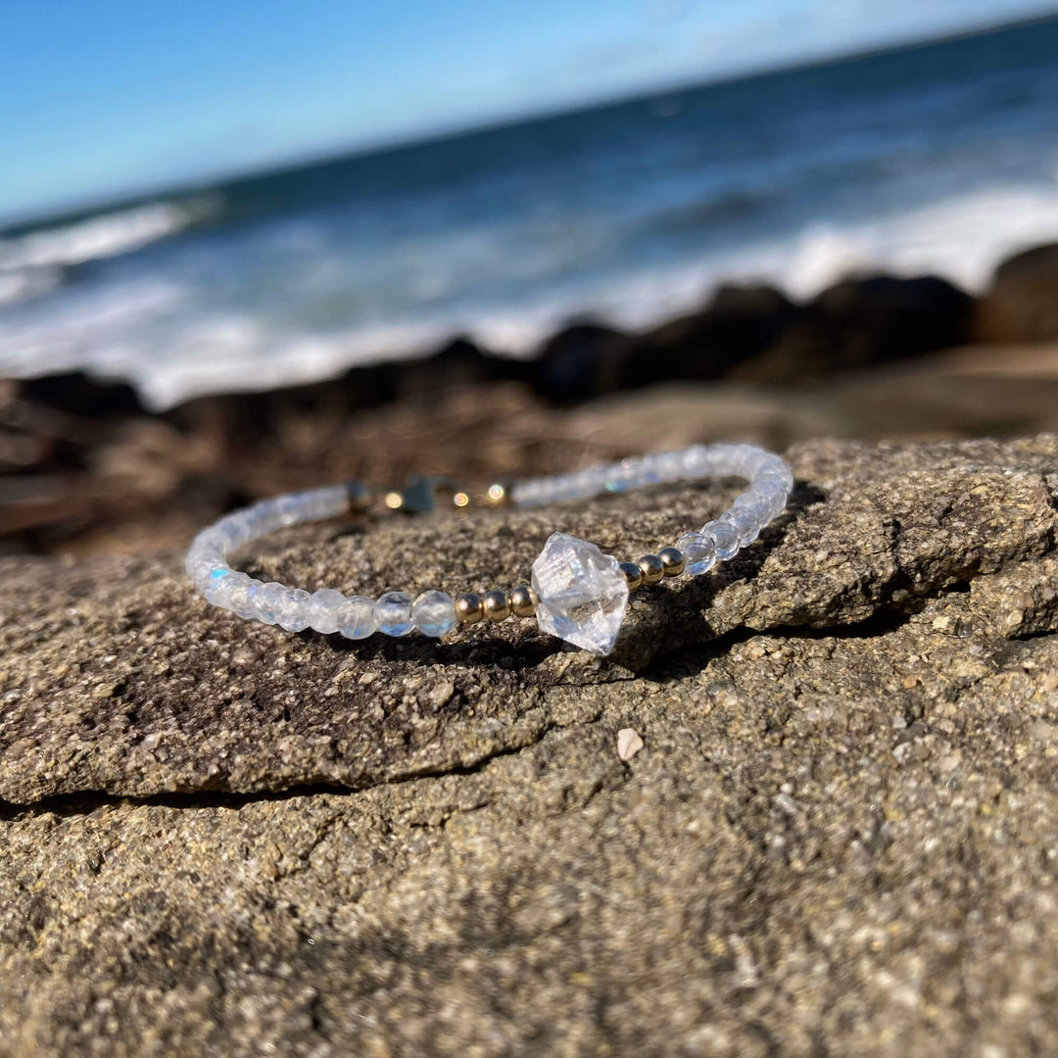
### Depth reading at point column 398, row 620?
approximately 12.7 cm

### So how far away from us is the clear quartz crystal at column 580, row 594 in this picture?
approximately 12.2 cm

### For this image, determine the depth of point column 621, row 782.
approximately 11.6 cm

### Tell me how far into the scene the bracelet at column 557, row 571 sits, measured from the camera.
approximately 12.4 cm

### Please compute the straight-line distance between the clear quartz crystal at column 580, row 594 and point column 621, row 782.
approximately 1.7 cm

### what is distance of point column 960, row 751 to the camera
approximately 11.4 cm

